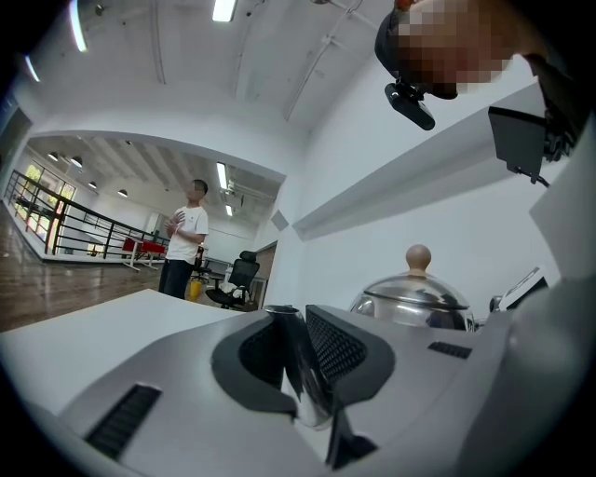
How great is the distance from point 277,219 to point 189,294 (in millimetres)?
2526

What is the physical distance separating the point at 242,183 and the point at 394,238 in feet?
12.727

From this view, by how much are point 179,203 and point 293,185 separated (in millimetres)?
4890

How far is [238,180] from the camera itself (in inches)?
138.86

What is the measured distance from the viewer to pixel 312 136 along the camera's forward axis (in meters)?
1.743

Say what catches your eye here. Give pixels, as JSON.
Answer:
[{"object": "spout", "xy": [300, 365]}]

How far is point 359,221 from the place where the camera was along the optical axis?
0.782 m

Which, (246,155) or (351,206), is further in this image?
(246,155)

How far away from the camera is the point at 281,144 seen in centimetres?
167.1

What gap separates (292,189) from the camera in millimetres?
1611

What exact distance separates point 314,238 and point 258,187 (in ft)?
9.833

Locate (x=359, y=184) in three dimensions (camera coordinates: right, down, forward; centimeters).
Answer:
(31.5, -27.5, 66.8)

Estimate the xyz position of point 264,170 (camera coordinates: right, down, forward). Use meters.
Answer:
(-0.434, -0.839, 1.630)

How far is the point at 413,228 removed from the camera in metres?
0.475

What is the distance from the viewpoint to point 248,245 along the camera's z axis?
5.095 metres

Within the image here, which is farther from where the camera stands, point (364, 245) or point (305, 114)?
point (305, 114)

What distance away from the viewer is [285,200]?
1.558 metres
